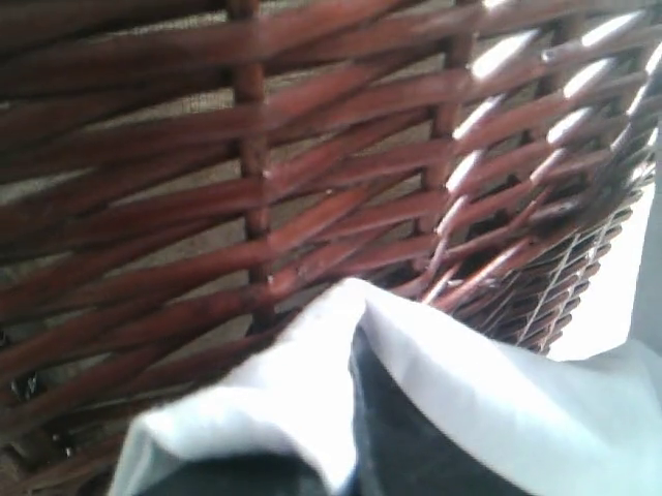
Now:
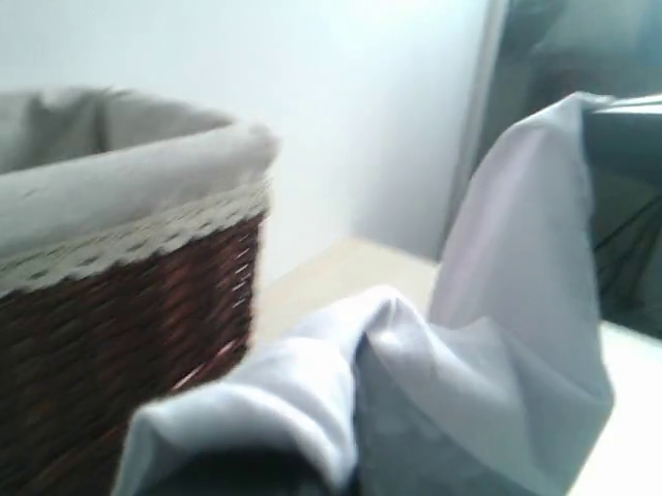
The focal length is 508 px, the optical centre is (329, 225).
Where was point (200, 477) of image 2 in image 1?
on the gripper
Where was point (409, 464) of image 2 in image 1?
on the gripper
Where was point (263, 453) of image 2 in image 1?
on the gripper
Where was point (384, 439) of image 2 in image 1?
on the gripper
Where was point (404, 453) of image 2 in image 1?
on the gripper
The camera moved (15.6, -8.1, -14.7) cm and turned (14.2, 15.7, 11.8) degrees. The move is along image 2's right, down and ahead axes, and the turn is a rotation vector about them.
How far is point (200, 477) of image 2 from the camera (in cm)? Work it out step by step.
In image 1: it moves with the camera, so can't triangulate
Estimated depth ≈ 6.1 cm
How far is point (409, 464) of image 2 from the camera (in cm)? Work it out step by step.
In image 1: it moves with the camera, so can't triangulate
Estimated depth ≈ 6.5 cm
